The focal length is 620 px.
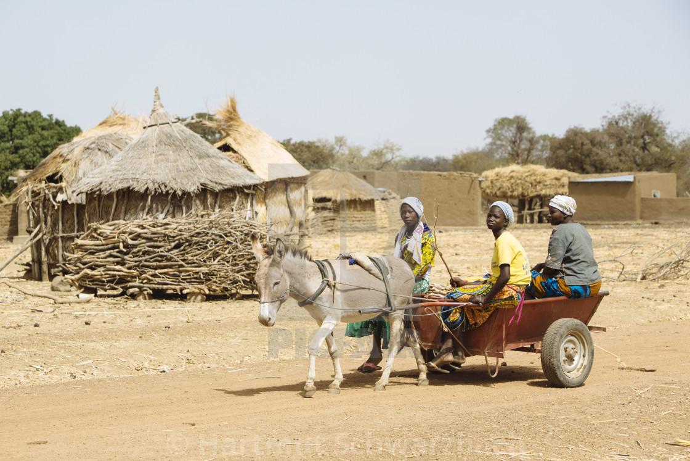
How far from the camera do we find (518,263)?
19.6 ft

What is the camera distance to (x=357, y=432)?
452 centimetres

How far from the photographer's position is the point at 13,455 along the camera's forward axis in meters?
4.04

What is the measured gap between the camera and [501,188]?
36.0 meters

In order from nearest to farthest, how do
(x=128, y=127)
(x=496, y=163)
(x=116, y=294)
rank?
1. (x=116, y=294)
2. (x=128, y=127)
3. (x=496, y=163)

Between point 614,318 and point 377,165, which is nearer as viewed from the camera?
point 614,318

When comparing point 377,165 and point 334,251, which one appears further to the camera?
point 377,165

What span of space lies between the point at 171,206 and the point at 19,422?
8712 mm

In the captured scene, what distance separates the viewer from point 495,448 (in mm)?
4219

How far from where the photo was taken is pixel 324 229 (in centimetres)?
3066

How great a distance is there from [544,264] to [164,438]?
384 cm

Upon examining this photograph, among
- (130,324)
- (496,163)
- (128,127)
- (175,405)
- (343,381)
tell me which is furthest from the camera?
(496,163)

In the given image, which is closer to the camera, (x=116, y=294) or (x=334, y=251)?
(x=116, y=294)

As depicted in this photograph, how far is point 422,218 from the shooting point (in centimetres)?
641

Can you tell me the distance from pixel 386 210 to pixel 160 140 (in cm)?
2019

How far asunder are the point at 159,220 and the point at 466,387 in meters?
8.16

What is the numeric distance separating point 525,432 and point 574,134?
167 ft

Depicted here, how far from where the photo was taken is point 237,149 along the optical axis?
1905 centimetres

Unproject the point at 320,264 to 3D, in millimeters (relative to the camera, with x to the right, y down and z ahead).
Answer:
(-222, 310, 5707)

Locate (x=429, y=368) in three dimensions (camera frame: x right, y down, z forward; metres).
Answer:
(0.90, 1.45, 6.60)

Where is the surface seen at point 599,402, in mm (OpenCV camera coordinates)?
(2172, 1464, 5336)

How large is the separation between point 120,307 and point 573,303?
8218 mm

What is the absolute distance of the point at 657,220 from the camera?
3366 centimetres
